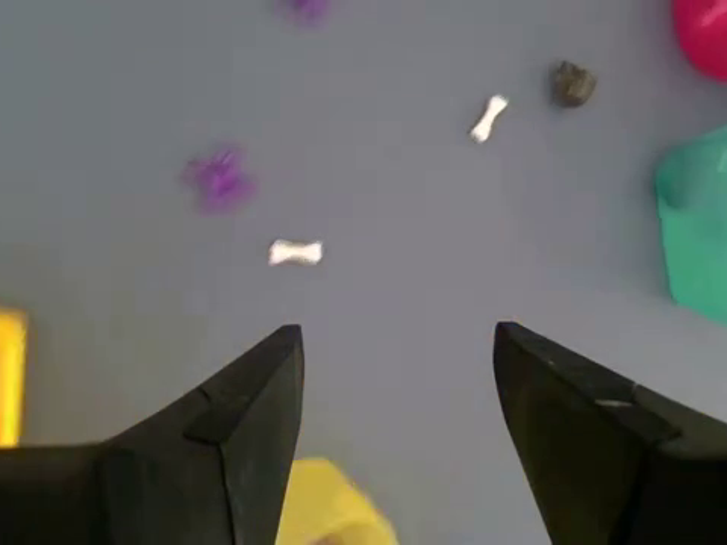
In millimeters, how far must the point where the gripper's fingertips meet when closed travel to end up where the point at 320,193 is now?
148

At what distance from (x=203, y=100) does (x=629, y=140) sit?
25.0 cm

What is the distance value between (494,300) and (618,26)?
175mm

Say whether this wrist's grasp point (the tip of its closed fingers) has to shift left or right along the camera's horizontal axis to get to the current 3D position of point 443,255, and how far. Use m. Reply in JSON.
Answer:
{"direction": "right", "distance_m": 0.036}

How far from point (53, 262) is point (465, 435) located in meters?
0.241

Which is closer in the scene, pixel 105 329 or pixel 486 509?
pixel 105 329

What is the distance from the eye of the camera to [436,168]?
0.860 feet

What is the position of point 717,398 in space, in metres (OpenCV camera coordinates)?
(0.271, 0.097, 0.379)

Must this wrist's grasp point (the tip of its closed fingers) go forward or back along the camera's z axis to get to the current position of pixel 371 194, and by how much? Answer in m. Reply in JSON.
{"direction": "forward", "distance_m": 0.143}

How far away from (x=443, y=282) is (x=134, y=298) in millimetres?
159

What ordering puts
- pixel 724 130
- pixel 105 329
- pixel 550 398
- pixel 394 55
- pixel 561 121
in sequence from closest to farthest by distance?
pixel 550 398 < pixel 105 329 < pixel 394 55 < pixel 561 121 < pixel 724 130

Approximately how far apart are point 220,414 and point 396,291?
8.04 inches

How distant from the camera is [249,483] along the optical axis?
0.226 feet

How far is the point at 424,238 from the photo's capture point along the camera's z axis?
0.877 ft

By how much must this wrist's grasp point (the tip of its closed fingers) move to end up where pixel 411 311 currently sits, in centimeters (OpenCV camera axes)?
(1.8, 0.3, 16.3)

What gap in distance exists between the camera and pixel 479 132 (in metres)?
0.263

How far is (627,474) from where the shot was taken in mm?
63

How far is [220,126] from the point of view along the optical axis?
221 millimetres

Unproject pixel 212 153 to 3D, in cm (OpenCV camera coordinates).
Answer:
(-6.9, -5.4, 22.2)

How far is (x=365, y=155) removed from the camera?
247 millimetres

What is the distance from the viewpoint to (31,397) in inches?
8.45

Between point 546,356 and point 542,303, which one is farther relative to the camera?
point 542,303

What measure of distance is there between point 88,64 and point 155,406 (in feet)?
0.512

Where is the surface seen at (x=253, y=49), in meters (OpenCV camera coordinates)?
(-0.050, -0.101, 0.220)

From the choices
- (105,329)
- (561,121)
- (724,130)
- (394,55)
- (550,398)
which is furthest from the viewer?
(724,130)

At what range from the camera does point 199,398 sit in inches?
2.81
